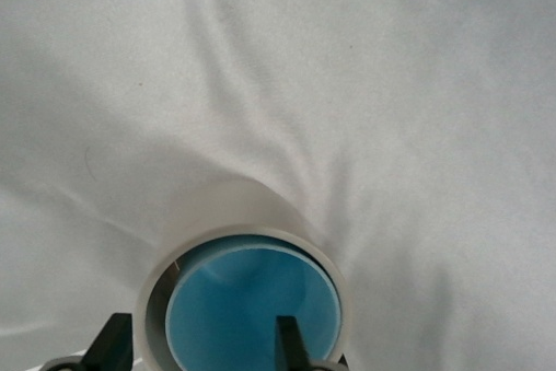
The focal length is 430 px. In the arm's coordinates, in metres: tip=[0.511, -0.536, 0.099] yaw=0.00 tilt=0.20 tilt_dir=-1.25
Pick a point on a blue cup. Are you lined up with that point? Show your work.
Blue cup: pixel (240, 281)
Going straight down, the gripper lands at: (202, 243)
Gap right in the image ~ 0.021 m
Gap up in the image ~ -0.018 m
Image right, in the arm's axes = (cos(yaw), sin(yaw)) = (cos(0.00), sin(0.00)) = (1.000, 0.000)
Image up, in the arm's axes = (-sin(yaw), cos(yaw)) = (0.000, 1.000)
Move = gap right * image right + gap up * image up = 0.021 * (1.000, 0.000) + (-0.018) * (0.000, 1.000) = (0.021, -0.018) m
Target = tip + move = (0.511, -0.536) + (0.021, -0.018) = (0.532, -0.554) m
Length of the move = sqrt(0.021**2 + (-0.018)**2) = 0.028 m
Lined up (within 0.02 m)? 0.028 >= 0.02, so no
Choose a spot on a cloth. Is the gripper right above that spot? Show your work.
Cloth: pixel (77, 72)
Going straight down, the gripper lands at: (202, 243)
Gap right in the image ~ -0.065 m
Gap up in the image ~ 0.103 m
Image right, in the arm's axes = (cos(yaw), sin(yaw)) = (cos(0.00), sin(0.00)) = (1.000, 0.000)
Image up, in the arm's axes = (-sin(yaw), cos(yaw)) = (0.000, 1.000)
Move = gap right * image right + gap up * image up = -0.065 * (1.000, 0.000) + 0.103 * (0.000, 1.000) = (-0.065, 0.103) m
Target = tip + move = (0.511, -0.536) + (-0.065, 0.103) = (0.446, -0.433) m
Length of the move = sqrt((-0.065)**2 + 0.103**2) = 0.122 m
Lined up (within 0.02 m)? 0.122 >= 0.02, so no
